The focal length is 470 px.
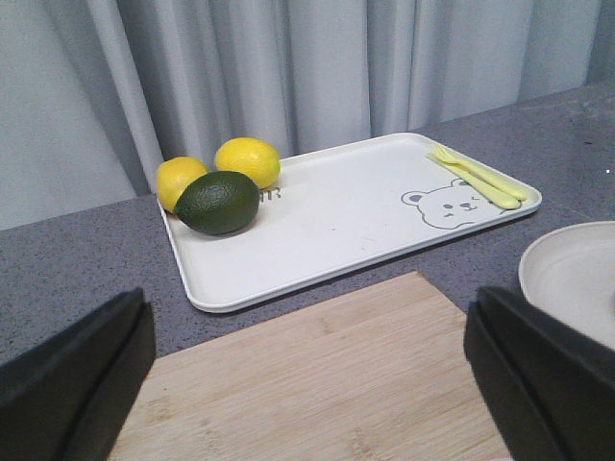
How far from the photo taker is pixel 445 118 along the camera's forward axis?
78.5 centimetres

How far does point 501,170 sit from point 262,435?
1.479 feet

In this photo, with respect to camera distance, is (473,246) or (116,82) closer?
(473,246)

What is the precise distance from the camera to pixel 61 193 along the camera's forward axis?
0.565m

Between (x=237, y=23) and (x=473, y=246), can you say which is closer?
(x=473, y=246)

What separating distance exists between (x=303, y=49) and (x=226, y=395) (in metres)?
0.483

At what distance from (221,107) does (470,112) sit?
421mm

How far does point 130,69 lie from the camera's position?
54.8cm

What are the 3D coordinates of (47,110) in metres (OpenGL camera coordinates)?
(-0.285, 0.107, -0.519)

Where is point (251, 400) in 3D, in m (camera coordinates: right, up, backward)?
(-0.036, -0.119, -0.295)

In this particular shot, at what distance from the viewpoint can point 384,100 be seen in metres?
0.719

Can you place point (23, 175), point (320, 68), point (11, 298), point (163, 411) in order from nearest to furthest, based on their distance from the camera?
point (163, 411)
point (11, 298)
point (23, 175)
point (320, 68)

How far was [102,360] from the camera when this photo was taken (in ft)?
0.264

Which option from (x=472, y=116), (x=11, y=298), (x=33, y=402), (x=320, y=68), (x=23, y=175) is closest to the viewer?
(x=33, y=402)

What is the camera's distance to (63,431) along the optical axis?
7.1 centimetres

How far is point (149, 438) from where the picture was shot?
277mm

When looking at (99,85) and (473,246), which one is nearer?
(473,246)

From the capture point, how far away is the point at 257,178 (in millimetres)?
551

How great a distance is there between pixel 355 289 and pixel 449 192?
20.3cm

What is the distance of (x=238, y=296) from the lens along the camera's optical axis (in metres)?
0.405

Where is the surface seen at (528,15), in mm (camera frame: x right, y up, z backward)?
(351, 309, -759)

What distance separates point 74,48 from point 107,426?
548 mm

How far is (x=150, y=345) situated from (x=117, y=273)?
15.18 inches
